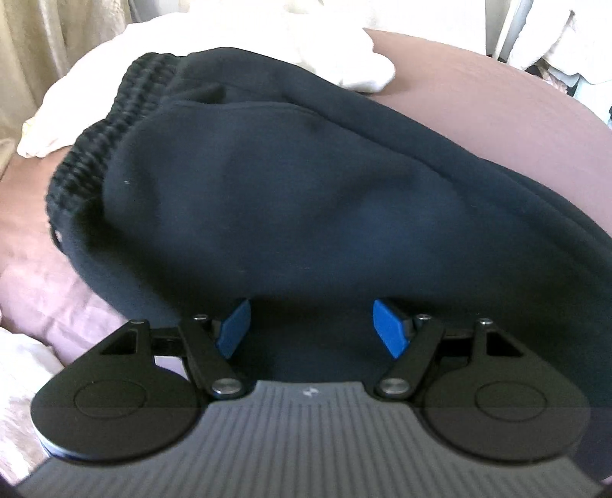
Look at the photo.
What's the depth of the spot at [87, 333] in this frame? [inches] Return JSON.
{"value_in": 5.7}
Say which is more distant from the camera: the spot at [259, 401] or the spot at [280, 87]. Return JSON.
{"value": "spot at [280, 87]"}
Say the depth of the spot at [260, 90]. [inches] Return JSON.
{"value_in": 8.2}
